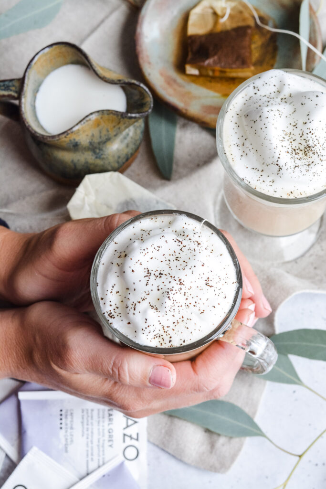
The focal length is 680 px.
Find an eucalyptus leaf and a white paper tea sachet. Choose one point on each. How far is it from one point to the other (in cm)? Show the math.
Eucalyptus leaf: at (220, 418), depth ≈ 49.6 cm
White paper tea sachet: at (110, 197), depth ≈ 50.9 cm
Difference in the image plane ≈ 18.1 cm
Depth difference = 50.9 − 49.6 = 1.3 cm
Straight-line distance = √(difference in the image plane² + depth difference²) = √(18.1² + 1.3²) = 18.1 cm
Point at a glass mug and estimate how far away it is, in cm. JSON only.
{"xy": [221, 331], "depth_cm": 35.7}
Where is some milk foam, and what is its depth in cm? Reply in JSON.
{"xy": [166, 281], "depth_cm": 34.7}
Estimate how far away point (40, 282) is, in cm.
45.3
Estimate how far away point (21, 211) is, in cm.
53.2
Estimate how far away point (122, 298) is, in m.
0.352
